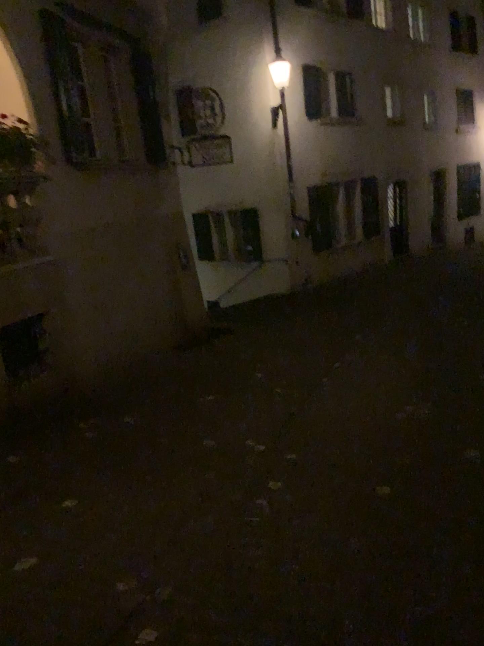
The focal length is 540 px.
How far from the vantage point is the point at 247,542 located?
9.45 ft

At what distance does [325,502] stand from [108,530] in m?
1.29

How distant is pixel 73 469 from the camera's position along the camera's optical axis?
13.0 feet

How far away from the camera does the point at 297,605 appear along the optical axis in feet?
7.63

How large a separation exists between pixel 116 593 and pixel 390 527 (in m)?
1.45

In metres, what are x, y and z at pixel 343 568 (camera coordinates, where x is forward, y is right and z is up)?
(2.56, 0.49, -1.20)

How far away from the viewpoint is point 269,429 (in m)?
4.62

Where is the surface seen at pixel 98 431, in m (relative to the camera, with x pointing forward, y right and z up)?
(4.72, -1.25, -1.01)

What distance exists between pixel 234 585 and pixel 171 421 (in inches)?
98.7

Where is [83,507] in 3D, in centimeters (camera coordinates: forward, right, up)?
(339, -99, -120)

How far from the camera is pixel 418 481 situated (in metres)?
3.39

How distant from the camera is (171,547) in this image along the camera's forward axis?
9.50ft

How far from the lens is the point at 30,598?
99.1 inches

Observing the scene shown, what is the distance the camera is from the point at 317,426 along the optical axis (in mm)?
4590

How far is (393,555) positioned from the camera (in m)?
2.62
